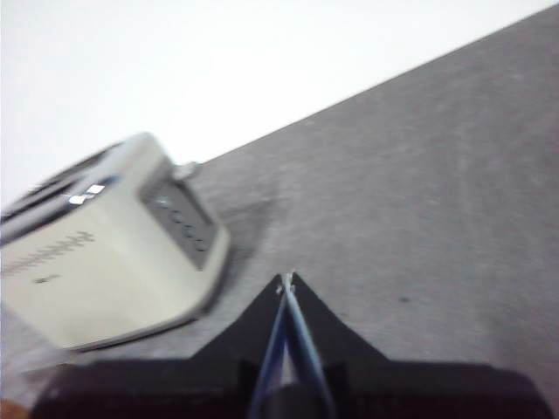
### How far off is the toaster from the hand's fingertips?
29.6 centimetres

